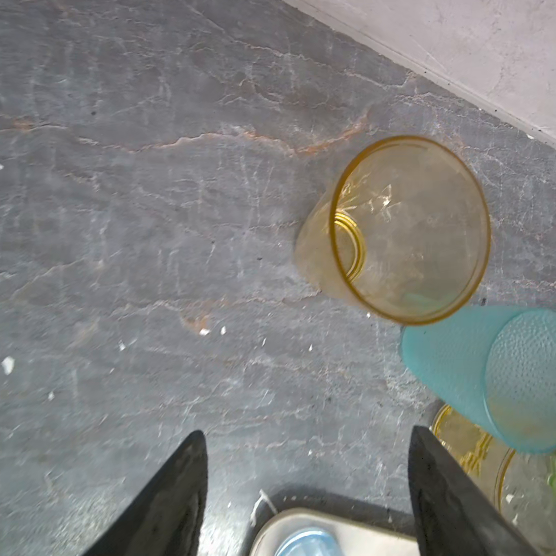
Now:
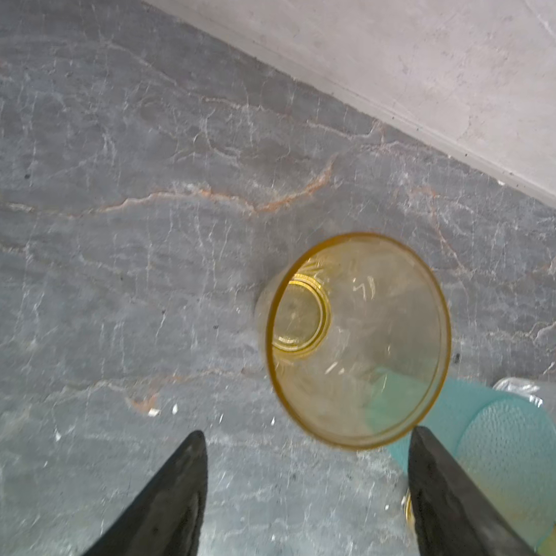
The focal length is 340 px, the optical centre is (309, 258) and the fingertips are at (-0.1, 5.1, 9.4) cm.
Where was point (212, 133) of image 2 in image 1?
[257, 79]
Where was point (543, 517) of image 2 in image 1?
out of view
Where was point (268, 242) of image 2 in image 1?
[308, 183]
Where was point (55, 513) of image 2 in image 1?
[120, 413]
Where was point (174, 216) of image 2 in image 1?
[222, 155]
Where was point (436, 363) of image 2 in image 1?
[468, 277]
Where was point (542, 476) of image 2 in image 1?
out of view
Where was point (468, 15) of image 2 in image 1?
out of view
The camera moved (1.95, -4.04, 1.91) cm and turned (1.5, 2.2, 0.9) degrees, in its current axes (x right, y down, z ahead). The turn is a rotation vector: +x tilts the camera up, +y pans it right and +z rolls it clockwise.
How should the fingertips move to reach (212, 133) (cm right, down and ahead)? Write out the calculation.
In image 1: (257, 79)
Lens distortion: small, but non-square pixels can throw off triangulation
Depth by eye ≈ 26.9 cm
Right of the camera ≈ -7.7 cm
Down from the camera ≈ -9.2 cm
From the fingertips = (right, down, depth) - fingertips = (-7.7, -9.2, 26.9) - (-0.1, 5.1, 9.4) = (-7.6, -14.3, 17.5) cm
Between the fingers? no
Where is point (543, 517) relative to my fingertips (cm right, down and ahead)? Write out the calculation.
In image 1: out of view, so can't triangulate
Depth by eye ≈ 19.2 cm
Right of the camera ≈ 13.2 cm
Down from the camera ≈ 13.7 cm
From the fingertips = (right, down, depth) - fingertips = (13.2, 13.7, 19.2) - (-0.1, 5.1, 9.4) = (13.3, 8.6, 9.8) cm
Between the fingers? no
